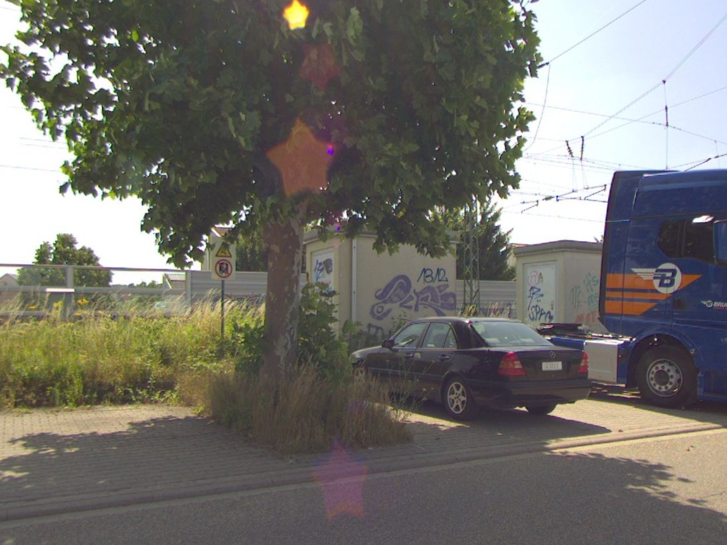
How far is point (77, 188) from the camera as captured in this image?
7668 mm

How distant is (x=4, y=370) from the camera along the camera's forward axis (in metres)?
9.15

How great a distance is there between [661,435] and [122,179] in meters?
7.71

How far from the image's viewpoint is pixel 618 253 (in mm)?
10976

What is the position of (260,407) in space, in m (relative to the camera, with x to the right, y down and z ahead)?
(-1.17, 1.46, 6.91)

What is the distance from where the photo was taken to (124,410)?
27.8ft

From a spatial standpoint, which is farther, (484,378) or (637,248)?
(637,248)

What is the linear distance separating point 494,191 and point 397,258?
561cm

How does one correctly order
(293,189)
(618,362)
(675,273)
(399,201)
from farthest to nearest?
(618,362), (675,273), (399,201), (293,189)

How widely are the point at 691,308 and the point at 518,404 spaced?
3092 millimetres

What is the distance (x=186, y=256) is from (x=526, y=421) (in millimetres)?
5299

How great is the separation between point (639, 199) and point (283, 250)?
6.43m

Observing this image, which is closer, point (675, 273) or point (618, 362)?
point (675, 273)

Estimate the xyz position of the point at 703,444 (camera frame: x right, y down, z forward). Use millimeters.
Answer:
(3872, 1886, 7145)

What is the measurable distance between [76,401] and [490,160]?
679 centimetres

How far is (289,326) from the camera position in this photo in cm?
789

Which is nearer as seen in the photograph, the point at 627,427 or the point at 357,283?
the point at 627,427

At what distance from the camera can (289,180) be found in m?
7.67

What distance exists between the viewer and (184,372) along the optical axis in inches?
371

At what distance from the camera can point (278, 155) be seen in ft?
27.1

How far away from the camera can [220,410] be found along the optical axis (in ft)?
24.2

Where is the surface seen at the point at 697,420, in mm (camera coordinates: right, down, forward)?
(4538, 1943, 8544)

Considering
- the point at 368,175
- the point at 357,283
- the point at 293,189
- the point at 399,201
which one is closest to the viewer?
the point at 368,175
